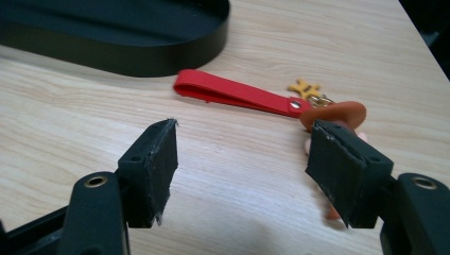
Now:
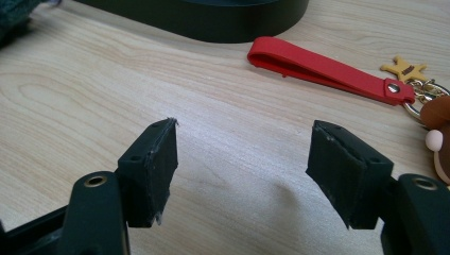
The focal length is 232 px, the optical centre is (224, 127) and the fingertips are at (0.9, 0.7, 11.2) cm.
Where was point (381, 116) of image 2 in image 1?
[288, 128]
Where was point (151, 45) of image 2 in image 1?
[81, 83]
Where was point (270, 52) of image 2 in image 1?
[192, 83]
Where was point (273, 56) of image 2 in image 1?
[196, 86]
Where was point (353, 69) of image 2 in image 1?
[264, 91]
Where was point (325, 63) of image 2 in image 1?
[241, 88]
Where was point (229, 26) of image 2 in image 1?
[155, 62]
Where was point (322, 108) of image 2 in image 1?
[239, 127]
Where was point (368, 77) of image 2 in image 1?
[276, 97]
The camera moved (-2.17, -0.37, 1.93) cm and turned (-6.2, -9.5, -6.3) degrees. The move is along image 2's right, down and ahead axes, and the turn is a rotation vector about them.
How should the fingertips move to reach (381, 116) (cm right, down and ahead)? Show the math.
Match in image 1: (288, 128)
Lens distortion: small
With the camera's turn undone = (288, 128) rotated by (6.2, 9.5, 6.3) degrees = (333, 112)
Shift in x = 333 - 381 = -48 px
Pixels from centre = 333 - 224 = 109 px
Depth = (focal length × move right - pixels from centre × move ahead) / shift = (232 × (-2.17) - 109 × 1.93) / (-48) = (-503.44 - 210.37) / (-48) = -713.81 / (-48) = 14.9 cm
Right of the camera = (x - centre x) × depth / focal length = (381 - 224) × 14.9 / 232 = 10.1 cm
Down from the camera = (y - centre y) × depth / focal length = (116 - 127) × 14.9 / 232 = -0.7 cm
From the fingertips = (right, down, depth) - fingertips = (10.1, -0.7, 14.9) - (0.9, 0.7, 11.2) = (9.2, -1.4, 3.7) cm
Between the fingers? no
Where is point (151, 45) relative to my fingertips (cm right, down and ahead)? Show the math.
Match in image 1: (81, 83)
Lens distortion: small
With the camera's turn undone = (81, 83) rotated by (6.2, 9.5, 6.3) degrees = (133, 48)
Shift in x = 133 - 151 = -18 px
Pixels from centre = 133 - 224 = -91 px
Depth = (focal length × move right - pixels from centre × move ahead) / shift = (232 × (-2.17) - (-91) × 1.93) / (-18) = (-503.44 - (-175.63)) / (-18) = -327.81 / (-18) = 18.2 cm
Right of the camera = (x - centre x) × depth / focal length = (151 - 224) × 18.2 / 232 = -5.7 cm
Down from the camera = (y - centre y) × depth / focal length = (45 - 127) × 18.2 / 232 = -6.4 cm
From the fingertips = (right, down, depth) - fingertips = (-5.7, -6.4, 18.2) - (0.9, 0.7, 11.2) = (-6.6, -7.1, 7.0) cm
Between the fingers? no
